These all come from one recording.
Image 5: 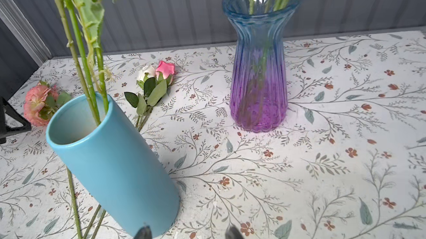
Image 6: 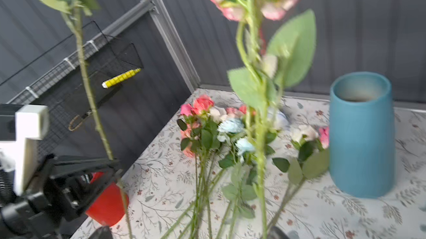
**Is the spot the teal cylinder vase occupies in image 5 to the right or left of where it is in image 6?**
Left

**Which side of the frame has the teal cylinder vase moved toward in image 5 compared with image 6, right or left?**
Left

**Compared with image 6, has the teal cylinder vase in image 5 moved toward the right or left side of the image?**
Left

